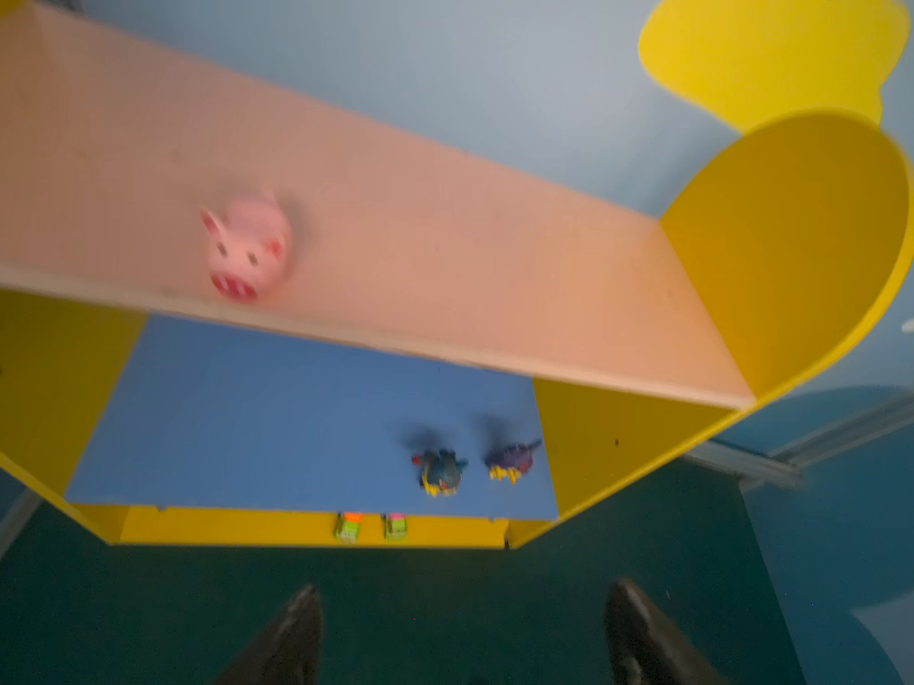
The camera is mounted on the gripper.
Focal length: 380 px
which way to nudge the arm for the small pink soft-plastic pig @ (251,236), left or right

left

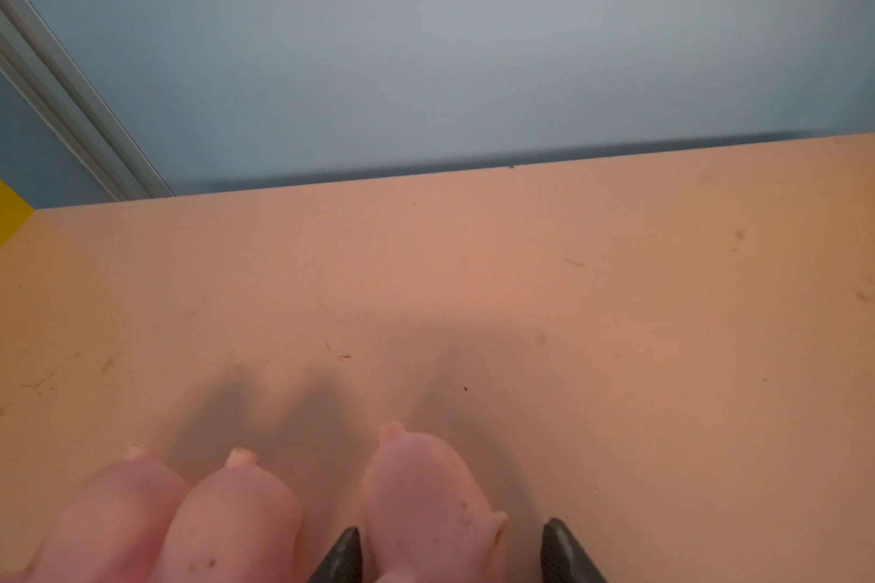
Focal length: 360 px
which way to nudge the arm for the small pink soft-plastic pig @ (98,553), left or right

left

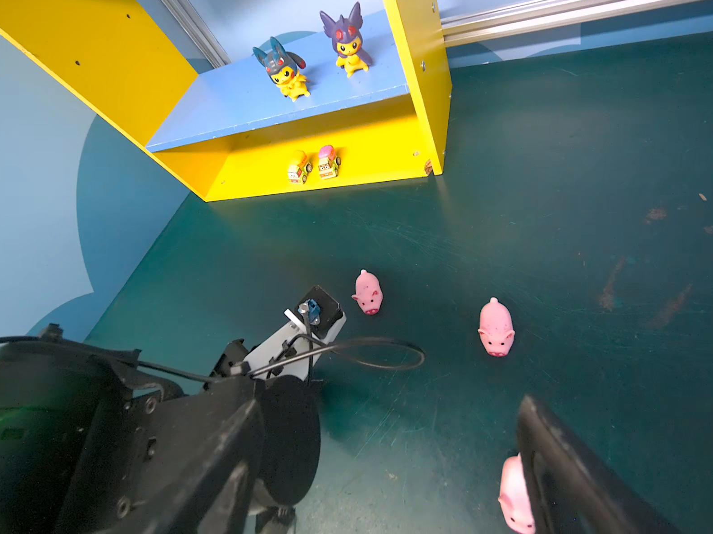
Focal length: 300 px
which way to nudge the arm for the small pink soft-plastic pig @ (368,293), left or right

left

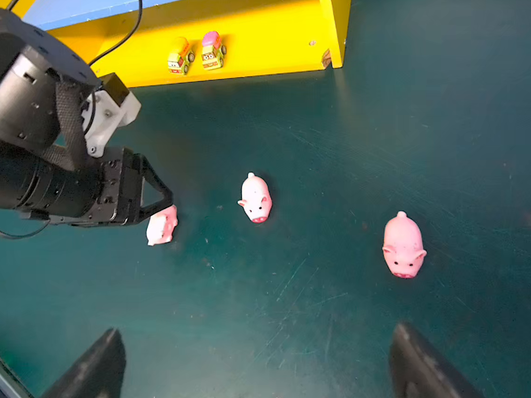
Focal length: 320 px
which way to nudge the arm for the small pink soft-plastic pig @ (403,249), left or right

right

